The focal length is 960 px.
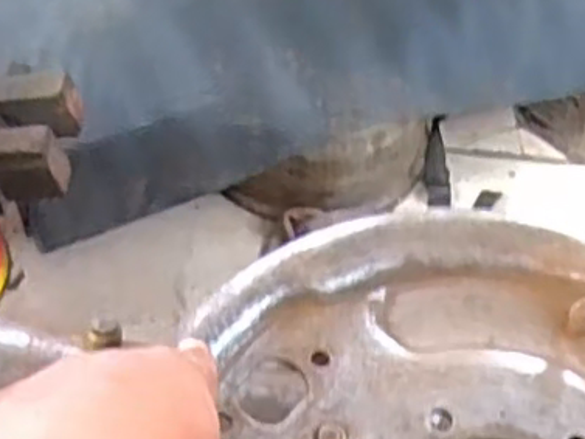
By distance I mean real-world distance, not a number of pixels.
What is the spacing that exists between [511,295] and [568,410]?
2.24 inches

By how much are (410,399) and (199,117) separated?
0.47 m

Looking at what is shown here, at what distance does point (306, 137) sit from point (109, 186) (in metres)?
0.17

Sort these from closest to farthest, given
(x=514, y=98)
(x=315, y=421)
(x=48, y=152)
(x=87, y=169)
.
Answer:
(x=315, y=421)
(x=48, y=152)
(x=87, y=169)
(x=514, y=98)

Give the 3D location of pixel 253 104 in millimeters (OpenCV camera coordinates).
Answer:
(-33, -98, 825)

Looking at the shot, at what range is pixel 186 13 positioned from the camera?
86.1cm

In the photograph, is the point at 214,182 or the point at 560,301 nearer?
the point at 560,301

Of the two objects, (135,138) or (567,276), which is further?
(135,138)

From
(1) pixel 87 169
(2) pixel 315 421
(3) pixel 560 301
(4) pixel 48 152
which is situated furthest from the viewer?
(1) pixel 87 169

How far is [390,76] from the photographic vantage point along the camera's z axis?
0.86 metres

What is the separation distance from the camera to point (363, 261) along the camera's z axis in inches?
16.23

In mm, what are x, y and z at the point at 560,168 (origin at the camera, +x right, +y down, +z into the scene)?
(269, -51, 960)

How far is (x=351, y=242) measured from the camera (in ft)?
1.37

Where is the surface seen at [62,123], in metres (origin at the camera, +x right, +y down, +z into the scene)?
(-0.165, -0.069, 0.697)

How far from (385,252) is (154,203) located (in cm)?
42.2

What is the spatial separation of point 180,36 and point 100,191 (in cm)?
15.6

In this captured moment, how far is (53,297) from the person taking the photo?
34.48 inches

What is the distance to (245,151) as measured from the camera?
2.696ft

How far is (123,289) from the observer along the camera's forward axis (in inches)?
35.47

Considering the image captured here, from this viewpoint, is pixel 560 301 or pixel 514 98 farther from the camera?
pixel 514 98

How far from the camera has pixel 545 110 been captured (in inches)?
39.48

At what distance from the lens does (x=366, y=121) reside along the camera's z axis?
84.0 centimetres

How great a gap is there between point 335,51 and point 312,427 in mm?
531
